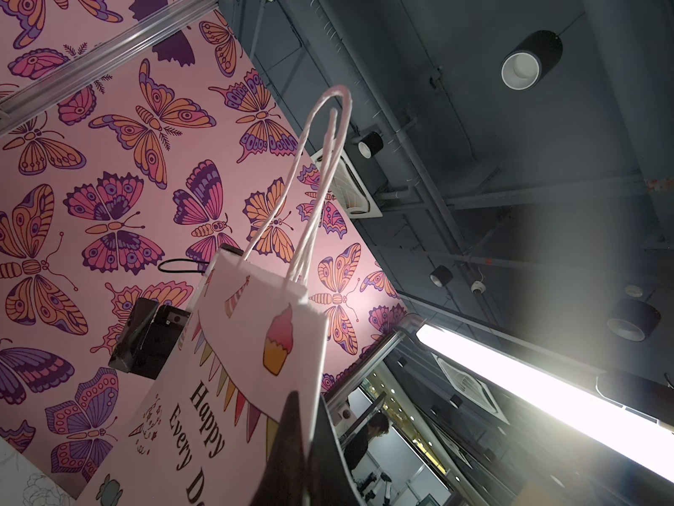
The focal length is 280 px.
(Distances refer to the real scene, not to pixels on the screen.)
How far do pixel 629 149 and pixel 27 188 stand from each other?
96.25 inches

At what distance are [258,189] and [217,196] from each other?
107 mm

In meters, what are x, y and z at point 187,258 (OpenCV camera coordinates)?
(-0.381, 0.012, 0.685)

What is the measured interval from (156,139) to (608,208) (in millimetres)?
2322

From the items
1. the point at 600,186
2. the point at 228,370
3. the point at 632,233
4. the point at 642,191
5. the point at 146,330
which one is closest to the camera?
the point at 228,370

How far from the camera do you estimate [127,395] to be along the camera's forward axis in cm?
64.8

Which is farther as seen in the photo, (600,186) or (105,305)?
(600,186)

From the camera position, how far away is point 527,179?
2.04 metres

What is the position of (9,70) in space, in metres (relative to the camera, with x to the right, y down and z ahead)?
(-0.612, -0.319, 0.460)

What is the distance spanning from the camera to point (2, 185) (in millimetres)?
524

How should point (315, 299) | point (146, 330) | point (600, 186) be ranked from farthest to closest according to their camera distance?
point (600, 186) → point (315, 299) → point (146, 330)

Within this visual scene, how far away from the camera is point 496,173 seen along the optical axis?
7.487 ft

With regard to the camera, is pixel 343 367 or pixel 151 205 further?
pixel 343 367

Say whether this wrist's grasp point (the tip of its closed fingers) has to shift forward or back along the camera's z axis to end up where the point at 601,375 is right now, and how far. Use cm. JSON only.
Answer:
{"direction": "forward", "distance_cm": 34.1}

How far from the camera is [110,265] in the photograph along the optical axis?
61.6 centimetres

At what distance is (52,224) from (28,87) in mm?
263

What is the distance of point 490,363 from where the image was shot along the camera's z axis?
67.4 centimetres

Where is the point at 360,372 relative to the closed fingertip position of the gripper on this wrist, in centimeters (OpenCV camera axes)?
(7.4, 28.4, 77.3)

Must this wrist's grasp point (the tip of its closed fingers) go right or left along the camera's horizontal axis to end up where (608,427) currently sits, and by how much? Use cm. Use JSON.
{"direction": "right", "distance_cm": 42.4}

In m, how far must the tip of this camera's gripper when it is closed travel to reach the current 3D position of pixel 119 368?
0.24

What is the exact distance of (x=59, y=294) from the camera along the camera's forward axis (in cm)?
57.8

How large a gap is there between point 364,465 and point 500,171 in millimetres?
2572

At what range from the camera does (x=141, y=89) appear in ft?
2.02

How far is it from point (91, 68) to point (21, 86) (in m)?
0.13

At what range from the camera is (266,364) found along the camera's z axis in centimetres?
10.7

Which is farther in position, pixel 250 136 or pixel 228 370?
pixel 250 136

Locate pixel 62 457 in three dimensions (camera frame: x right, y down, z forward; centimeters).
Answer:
(-63.8, 44.6, 60.2)
